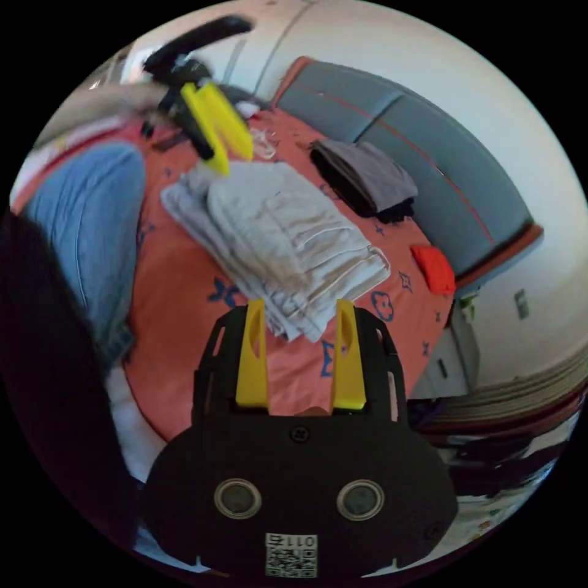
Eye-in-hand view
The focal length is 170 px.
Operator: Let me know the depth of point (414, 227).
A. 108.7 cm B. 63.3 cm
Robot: B. 63.3 cm
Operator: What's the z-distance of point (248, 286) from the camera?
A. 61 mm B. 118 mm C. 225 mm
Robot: C. 225 mm
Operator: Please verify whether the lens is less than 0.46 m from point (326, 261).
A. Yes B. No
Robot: A. Yes
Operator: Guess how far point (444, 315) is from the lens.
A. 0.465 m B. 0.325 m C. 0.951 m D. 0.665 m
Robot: A. 0.465 m
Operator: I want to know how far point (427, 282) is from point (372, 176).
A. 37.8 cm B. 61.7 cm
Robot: A. 37.8 cm
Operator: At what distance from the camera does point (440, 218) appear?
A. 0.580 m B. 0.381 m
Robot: A. 0.580 m
